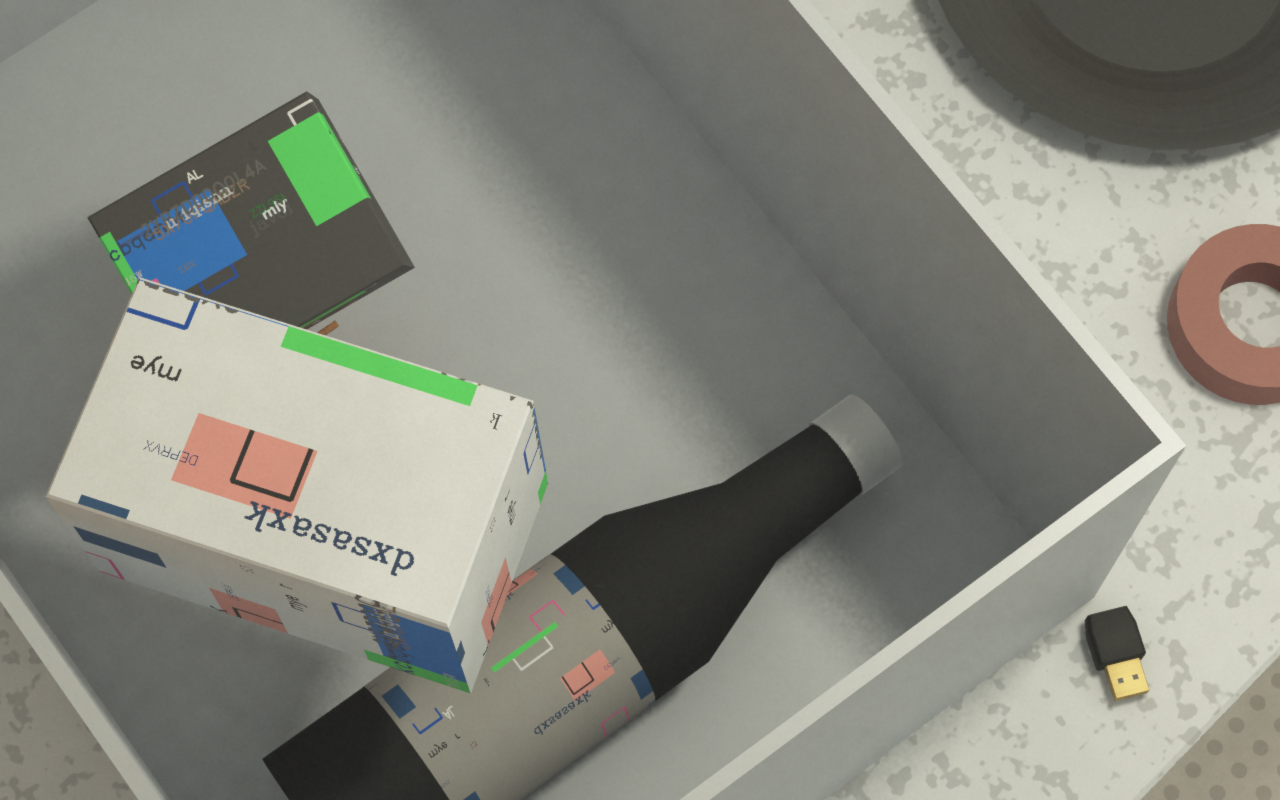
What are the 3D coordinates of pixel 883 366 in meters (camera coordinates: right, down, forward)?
(0.086, -0.012, 1.011)

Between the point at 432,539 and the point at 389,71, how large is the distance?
29.9cm

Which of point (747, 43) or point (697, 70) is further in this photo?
point (697, 70)

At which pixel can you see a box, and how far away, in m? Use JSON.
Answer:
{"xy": [260, 222], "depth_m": 0.896}

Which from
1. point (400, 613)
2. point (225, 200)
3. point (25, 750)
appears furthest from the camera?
point (25, 750)

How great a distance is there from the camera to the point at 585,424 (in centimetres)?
100.3

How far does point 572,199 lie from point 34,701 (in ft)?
0.850

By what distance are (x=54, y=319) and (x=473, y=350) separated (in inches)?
5.88

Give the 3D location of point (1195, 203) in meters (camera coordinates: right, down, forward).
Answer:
(0.201, -0.071, 1.035)

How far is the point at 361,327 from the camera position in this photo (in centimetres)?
101.4

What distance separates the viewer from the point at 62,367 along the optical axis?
3.309 ft

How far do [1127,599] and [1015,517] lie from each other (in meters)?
0.048

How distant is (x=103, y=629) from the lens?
0.978 metres

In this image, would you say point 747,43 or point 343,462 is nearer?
point 343,462

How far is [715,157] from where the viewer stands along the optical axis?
1.036 m

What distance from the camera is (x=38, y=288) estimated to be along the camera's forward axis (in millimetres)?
1018

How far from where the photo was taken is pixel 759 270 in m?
1.022

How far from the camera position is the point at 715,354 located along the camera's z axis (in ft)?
3.319
